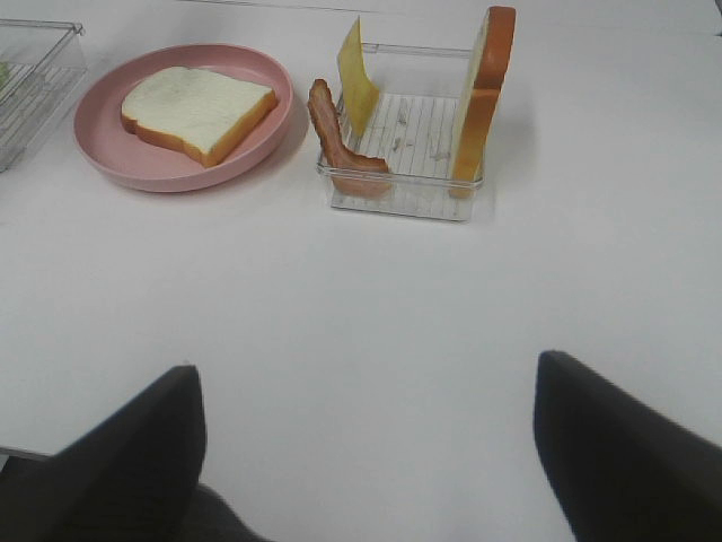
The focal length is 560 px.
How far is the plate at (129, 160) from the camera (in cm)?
50.4
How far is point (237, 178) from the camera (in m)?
0.511
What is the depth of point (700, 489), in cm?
6.9
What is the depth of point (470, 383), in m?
0.376
